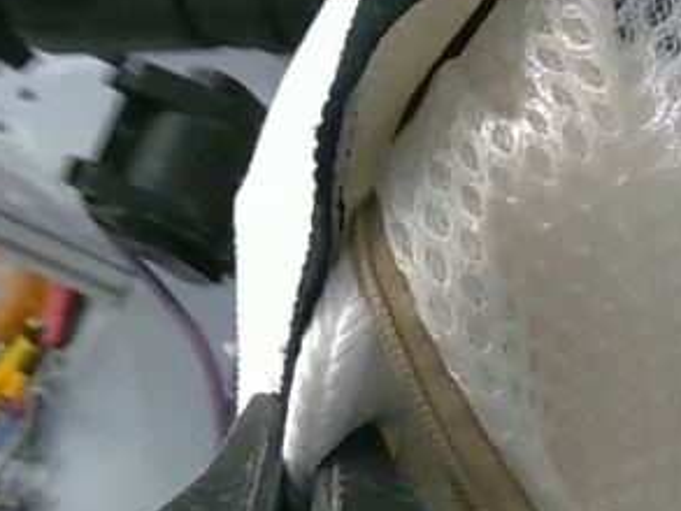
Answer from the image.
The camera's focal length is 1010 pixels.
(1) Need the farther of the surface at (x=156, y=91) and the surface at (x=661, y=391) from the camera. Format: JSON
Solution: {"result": "surface at (x=156, y=91)"}
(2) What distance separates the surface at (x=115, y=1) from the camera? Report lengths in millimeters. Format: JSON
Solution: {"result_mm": 251}
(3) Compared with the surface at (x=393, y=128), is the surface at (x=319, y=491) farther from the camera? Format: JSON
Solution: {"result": false}
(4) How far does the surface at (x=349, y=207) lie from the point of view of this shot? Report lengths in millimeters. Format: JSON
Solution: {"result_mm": 126}
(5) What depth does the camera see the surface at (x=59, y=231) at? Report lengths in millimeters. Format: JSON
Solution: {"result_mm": 820}
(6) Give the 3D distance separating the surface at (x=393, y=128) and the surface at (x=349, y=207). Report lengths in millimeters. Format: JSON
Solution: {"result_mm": 12}
